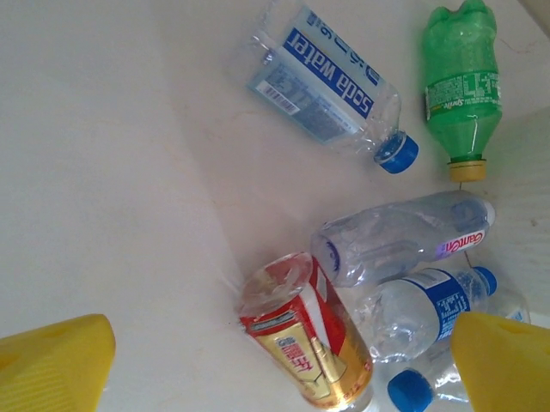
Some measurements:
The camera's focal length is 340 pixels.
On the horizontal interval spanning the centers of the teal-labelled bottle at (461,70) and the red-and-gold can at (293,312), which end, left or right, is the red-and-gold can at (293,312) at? left
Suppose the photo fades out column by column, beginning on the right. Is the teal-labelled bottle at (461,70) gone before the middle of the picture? yes
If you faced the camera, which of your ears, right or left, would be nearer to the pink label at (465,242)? left
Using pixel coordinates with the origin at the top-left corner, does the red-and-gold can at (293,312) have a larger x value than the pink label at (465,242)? no
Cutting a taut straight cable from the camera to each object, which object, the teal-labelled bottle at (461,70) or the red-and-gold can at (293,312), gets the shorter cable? the red-and-gold can
